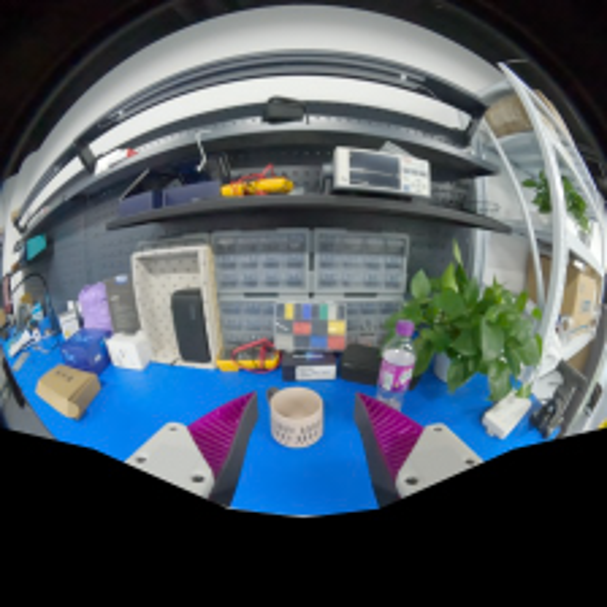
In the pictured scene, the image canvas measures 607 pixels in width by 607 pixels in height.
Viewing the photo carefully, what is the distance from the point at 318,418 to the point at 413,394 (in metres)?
0.290

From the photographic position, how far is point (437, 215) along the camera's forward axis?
1.532 feet

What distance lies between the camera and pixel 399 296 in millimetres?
672

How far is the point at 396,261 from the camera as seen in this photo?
2.093ft

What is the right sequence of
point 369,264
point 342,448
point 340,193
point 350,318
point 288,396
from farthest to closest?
point 350,318, point 369,264, point 340,193, point 288,396, point 342,448

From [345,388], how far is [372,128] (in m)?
0.686

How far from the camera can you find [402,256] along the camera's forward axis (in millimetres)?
632

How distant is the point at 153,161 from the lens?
0.551 meters

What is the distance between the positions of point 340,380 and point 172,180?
812 mm

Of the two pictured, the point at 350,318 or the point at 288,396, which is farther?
the point at 350,318

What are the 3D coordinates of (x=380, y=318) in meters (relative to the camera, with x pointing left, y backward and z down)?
(-0.233, -0.695, 0.048)

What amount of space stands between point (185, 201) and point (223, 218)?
0.669ft

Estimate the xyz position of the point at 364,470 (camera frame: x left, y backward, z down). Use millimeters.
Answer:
(-104, -323, 290)

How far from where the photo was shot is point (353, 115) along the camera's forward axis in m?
0.618

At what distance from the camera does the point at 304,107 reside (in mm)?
460

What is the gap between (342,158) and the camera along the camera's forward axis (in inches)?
15.54

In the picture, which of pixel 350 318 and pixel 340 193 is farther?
pixel 350 318

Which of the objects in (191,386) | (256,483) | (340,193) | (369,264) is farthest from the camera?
(369,264)

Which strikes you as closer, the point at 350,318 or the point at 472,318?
the point at 472,318

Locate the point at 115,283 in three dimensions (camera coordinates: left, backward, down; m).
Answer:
(0.611, -0.579, -0.063)

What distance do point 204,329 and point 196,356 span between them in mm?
101

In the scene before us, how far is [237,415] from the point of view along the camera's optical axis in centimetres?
12.1

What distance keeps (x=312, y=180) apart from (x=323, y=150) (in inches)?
4.59
